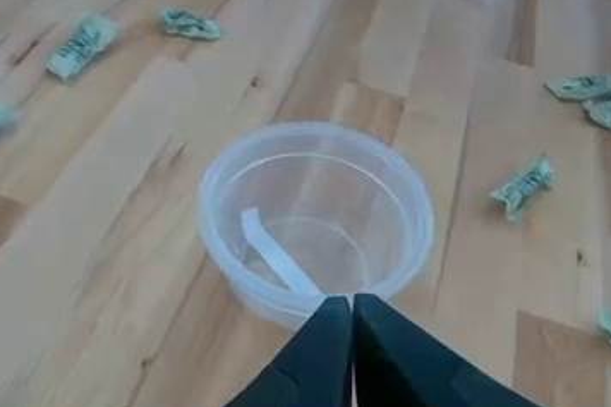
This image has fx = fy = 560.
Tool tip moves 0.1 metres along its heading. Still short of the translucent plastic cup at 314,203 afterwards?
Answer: Yep
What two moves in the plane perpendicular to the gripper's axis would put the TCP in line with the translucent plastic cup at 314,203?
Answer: 0.006 metres left, then 0.041 metres down
